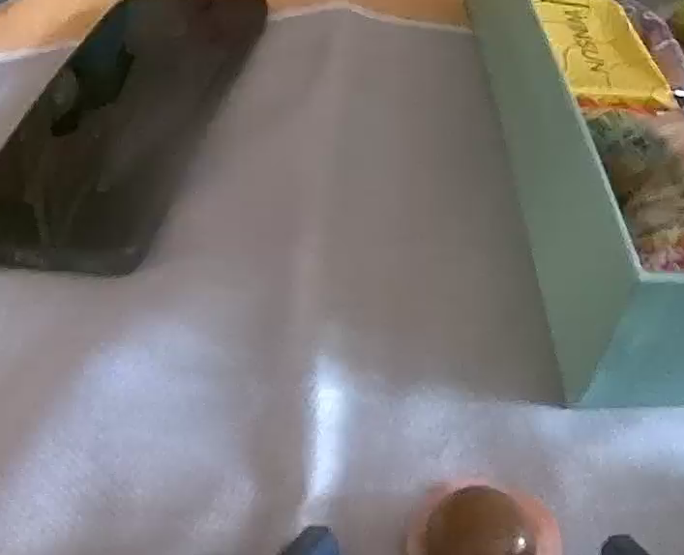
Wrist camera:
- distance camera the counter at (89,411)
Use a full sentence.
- The range from the camera to the counter at (89,411) is 187 millimeters.
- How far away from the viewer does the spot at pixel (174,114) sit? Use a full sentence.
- From the lens, the spot at pixel (174,114) is about 262 millimeters away.
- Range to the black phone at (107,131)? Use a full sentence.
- The camera is separated from the black phone at (107,131) by 256 millimeters.
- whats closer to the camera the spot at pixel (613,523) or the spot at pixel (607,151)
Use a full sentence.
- The spot at pixel (613,523) and the spot at pixel (607,151) differ in depth, and the closer of them is the spot at pixel (613,523).
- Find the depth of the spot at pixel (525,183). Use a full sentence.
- The spot at pixel (525,183) lies at roughly 235 millimeters from the camera.
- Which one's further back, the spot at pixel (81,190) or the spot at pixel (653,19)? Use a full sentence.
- Of the spot at pixel (81,190) and the spot at pixel (653,19), the one with the larger depth is the spot at pixel (653,19).
